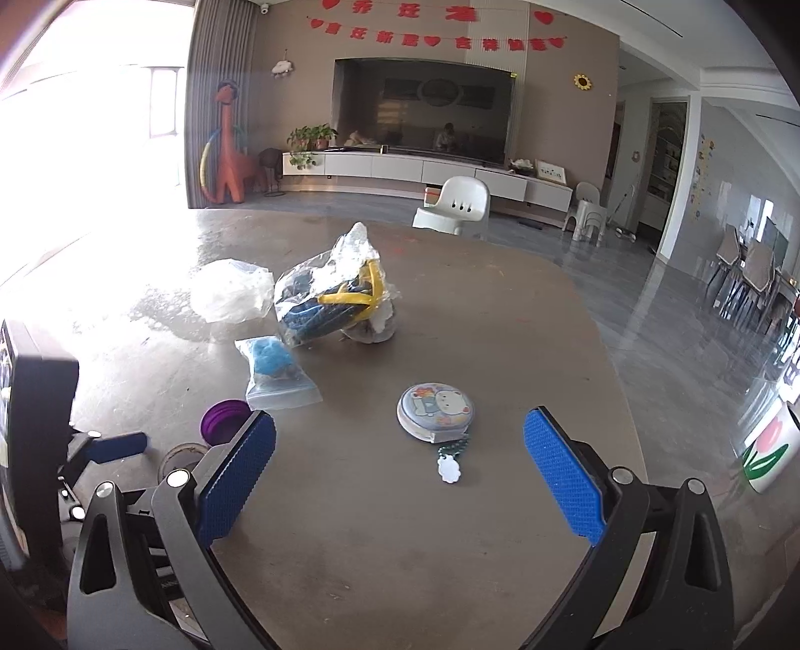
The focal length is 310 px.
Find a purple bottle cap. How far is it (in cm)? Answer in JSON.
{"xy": [220, 423], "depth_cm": 19.0}
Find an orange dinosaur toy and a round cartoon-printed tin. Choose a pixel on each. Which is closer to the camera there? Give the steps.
Orange dinosaur toy: pixel (234, 165), depth ≈ 229.4 cm
Round cartoon-printed tin: pixel (434, 411), depth ≈ 21.2 cm
Compare the depths: 21.2 < 229.4
Closer to the camera: round cartoon-printed tin
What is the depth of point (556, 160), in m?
2.26
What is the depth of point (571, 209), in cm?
238.4
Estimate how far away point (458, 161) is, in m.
2.35
